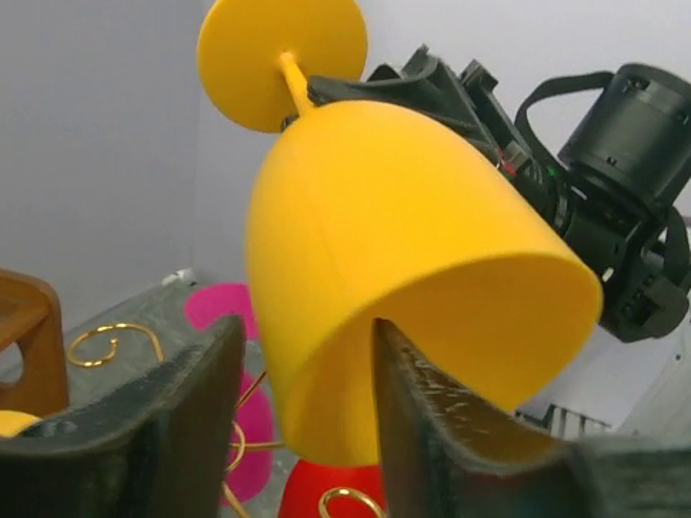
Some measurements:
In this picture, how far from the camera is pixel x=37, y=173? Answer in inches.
28.6 in from the camera.
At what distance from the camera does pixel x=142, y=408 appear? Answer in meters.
That's 0.082 m.
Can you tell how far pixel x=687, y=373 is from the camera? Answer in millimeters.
It's about 530 mm away.
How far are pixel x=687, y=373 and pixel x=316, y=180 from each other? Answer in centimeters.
Roughly 53.1 cm.
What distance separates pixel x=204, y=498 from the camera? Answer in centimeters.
Pixel x=204, y=498 sits about 10.6 cm away.
